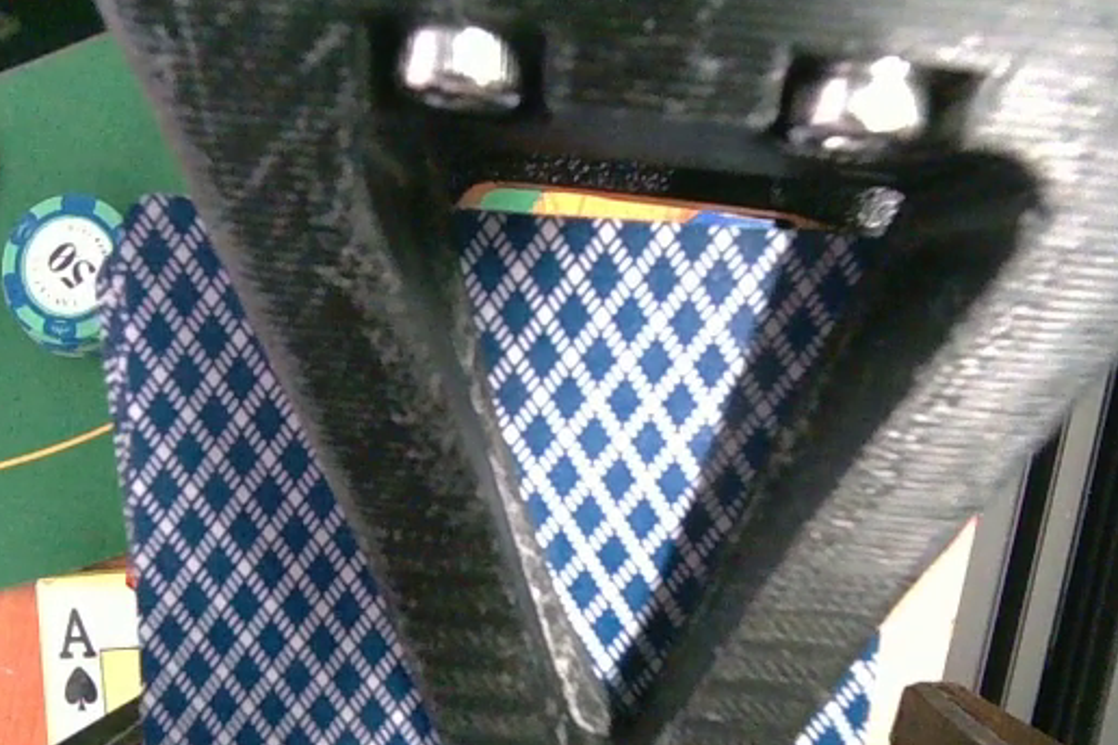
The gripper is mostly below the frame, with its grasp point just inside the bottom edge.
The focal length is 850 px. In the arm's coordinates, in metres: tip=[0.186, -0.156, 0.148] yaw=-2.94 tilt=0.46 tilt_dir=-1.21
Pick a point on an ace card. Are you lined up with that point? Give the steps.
Ace card: at (89, 631)
Where the gripper would land: (557, 735)
Offset right in the picture: about -0.134 m
Offset up in the picture: about -0.016 m (measured in the arm's xy plane; from this camera angle, the point appears above the landing spot)
Picture right, in the arm's axes = (cos(yaw), sin(yaw)) = (cos(-2.94), sin(-2.94)) = (-0.980, -0.200)
Picture up, in the arm's axes = (-sin(yaw), cos(yaw)) = (0.200, -0.980)
Move = offset right * picture right + offset up * picture up = -0.134 * (-0.980, -0.200) + (-0.016) * (0.200, -0.980) = (0.128, 0.042) m
Goal = tip + move = (0.186, -0.156) + (0.128, 0.042) = (0.314, -0.114) m
Length of the move = sqrt(0.128^2 + 0.042^2) = 0.135 m
Lined up (within 0.02 m)? 0.135 >= 0.02, so no
